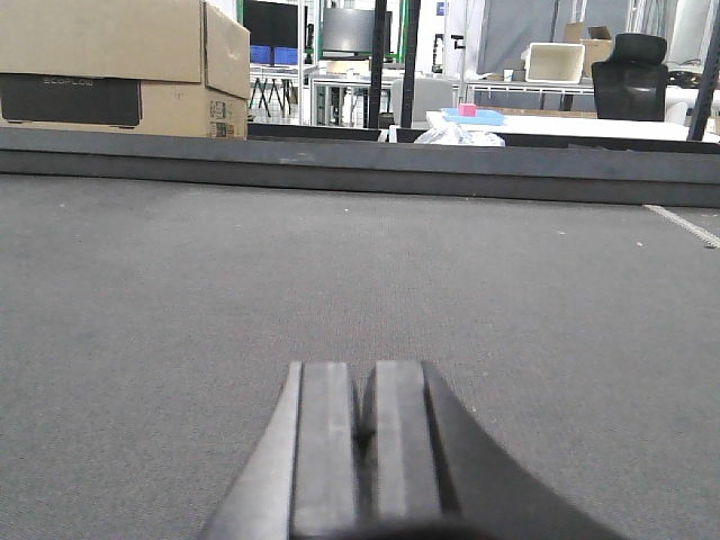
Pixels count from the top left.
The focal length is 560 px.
How much deeper does the spot at column 93, row 290 sit in the image than the spot at column 657, row 459?
1. 88 mm
2. 192 mm
3. 906 mm
4. 417 mm
2
Is the spot at column 190, row 44 less than 2000 mm from the camera?
1. Yes
2. No
1
How far is the spot at column 361, row 317 beyond the spot at column 86, row 486 as seen from the camera?
1. 197 mm
2. 41 mm
3. 432 mm
4. 90 mm
1
Along the viewing direction, how far away is the spot at column 84, row 343?
1. 436 mm
2. 240 mm
3. 1439 mm
4. 792 mm
1
What's the distance to the spot at column 491, row 507 from the camera position?
1. 145 mm
2. 34 mm
3. 70 mm
3
Taking depth into account, what's the distance between the spot at column 491, row 507 and the spot at column 84, row 343?
1. 433 mm
2. 298 mm
1
